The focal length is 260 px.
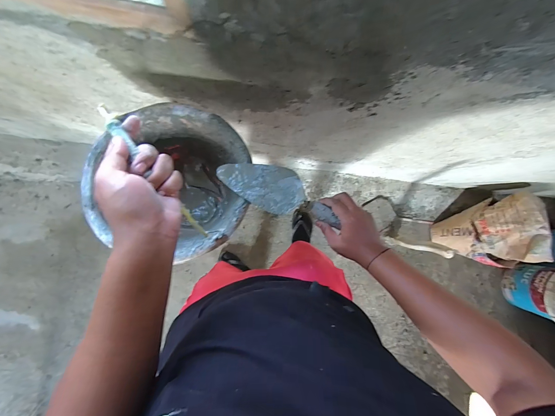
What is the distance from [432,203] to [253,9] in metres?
1.437

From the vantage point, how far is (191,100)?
0.628 metres

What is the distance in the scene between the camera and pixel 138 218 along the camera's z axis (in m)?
0.254

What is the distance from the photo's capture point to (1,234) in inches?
47.67

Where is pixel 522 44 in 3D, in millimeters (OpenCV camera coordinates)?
(328, -219, 347)

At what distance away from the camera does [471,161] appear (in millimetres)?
929

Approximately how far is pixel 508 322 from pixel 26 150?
2712mm

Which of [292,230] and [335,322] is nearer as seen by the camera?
[335,322]

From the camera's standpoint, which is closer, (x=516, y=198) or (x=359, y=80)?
(x=359, y=80)

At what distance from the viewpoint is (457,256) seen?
143.8 centimetres

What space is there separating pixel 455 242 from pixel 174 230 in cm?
148.1

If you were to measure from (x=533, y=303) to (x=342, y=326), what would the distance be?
164.5 centimetres

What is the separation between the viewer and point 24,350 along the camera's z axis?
117.2 centimetres

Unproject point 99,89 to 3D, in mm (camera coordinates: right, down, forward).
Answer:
(-406, -273, 601)

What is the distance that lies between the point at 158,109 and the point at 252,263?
3.232 ft

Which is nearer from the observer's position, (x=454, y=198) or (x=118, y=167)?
(x=118, y=167)

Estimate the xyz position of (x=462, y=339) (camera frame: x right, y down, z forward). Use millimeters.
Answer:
(246, 174, 352)

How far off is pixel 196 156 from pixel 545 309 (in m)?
1.753

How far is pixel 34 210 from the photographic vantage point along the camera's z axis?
122.3 cm

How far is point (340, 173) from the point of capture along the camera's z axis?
1.344 metres

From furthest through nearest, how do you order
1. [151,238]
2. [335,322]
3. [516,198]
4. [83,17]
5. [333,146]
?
[516,198] > [333,146] > [83,17] > [335,322] > [151,238]

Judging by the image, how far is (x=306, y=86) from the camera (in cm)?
51.1

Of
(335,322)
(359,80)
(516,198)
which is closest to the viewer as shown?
(335,322)
